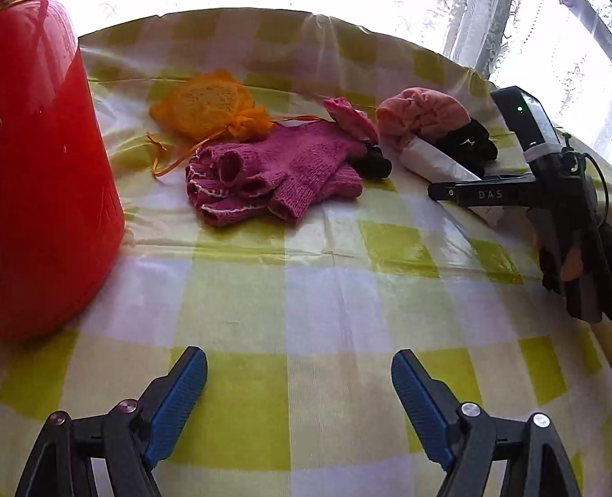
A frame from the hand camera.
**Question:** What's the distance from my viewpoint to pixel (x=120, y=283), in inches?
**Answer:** 5.2 inches

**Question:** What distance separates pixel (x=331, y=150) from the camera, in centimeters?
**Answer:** 23.4 centimeters

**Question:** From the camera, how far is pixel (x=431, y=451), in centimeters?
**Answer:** 6.1 centimeters

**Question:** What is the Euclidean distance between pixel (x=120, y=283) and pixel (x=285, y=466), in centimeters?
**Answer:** 13.0 centimeters

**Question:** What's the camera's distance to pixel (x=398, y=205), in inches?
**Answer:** 9.5 inches

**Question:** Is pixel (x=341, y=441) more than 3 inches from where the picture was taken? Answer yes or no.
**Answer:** yes

